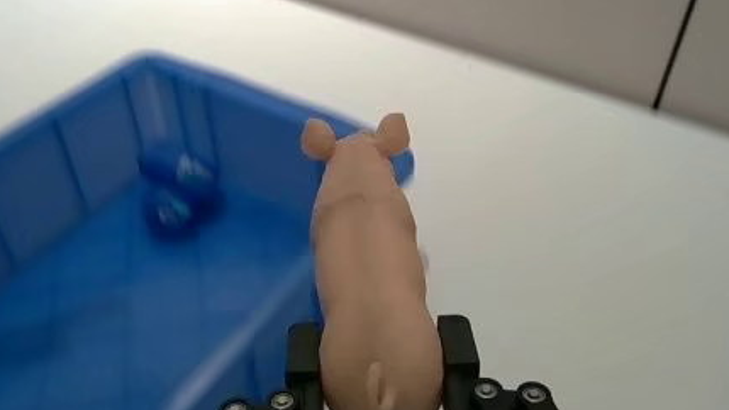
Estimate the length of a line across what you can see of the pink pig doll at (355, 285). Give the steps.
Real span ≈ 2.7 cm
Edge pixels: (318, 289), (424, 280)
Apparent span = √((424 − 318)² + (289 − 280)²) = 106 px
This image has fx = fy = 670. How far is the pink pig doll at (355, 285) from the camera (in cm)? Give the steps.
Depth = focal length × real span ÷ apparent span = 670 × 2.7 ÷ 106 = 17.1 cm
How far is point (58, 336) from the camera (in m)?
0.314
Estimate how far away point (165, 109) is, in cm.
38.8
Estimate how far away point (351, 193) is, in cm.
18.2
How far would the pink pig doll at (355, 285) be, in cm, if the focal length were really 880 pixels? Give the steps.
Depth = focal length × real span ÷ apparent span = 880 × 2.7 ÷ 106 = 22.4 cm
